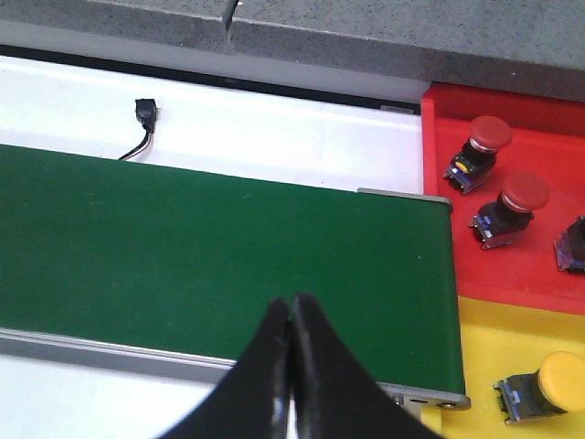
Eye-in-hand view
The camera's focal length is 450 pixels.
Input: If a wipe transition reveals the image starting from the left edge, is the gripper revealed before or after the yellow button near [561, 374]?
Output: before
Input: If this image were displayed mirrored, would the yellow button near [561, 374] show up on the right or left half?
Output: left
